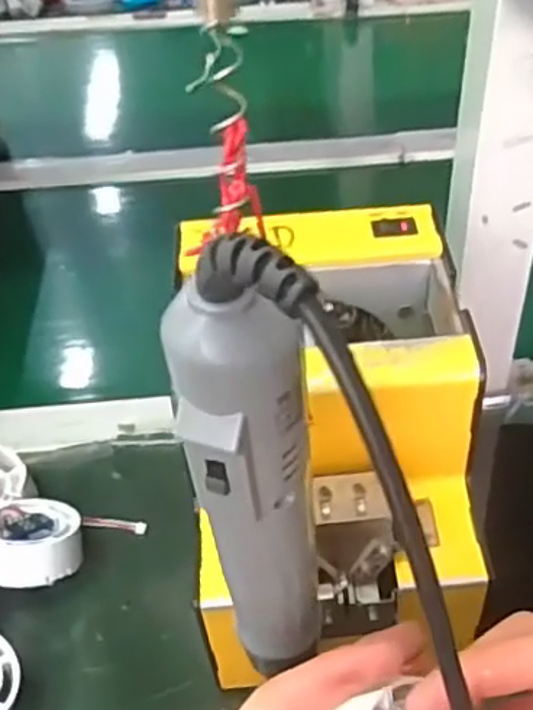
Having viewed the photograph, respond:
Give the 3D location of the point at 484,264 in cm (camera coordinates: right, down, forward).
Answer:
(11.8, -4.7, 45.6)

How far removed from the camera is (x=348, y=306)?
412mm

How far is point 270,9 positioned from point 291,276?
0.988m

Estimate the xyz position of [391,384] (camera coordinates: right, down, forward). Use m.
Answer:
(0.050, 0.013, 0.332)

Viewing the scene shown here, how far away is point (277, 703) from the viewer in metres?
0.237

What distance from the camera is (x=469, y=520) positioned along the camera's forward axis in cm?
34.9

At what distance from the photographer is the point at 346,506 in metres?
0.334

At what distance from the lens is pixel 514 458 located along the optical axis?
551mm

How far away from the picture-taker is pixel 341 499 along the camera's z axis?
1.102ft

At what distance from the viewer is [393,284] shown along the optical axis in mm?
407

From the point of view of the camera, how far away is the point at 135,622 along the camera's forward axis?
412 millimetres

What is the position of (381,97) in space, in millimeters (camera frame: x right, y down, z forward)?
(155, -327, 1169)

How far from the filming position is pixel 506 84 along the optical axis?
402 mm
